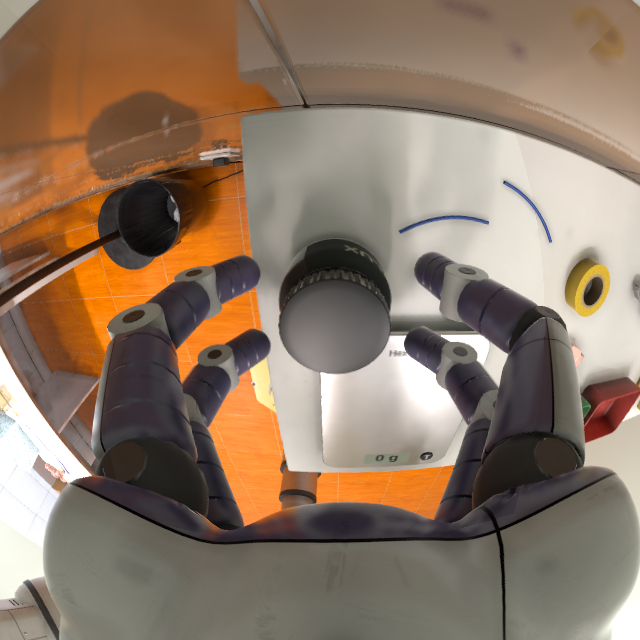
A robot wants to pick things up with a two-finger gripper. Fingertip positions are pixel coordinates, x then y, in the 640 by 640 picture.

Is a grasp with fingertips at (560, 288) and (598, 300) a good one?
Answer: Yes

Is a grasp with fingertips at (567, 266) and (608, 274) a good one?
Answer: Yes

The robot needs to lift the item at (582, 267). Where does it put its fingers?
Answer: [[567, 316], [600, 252]]

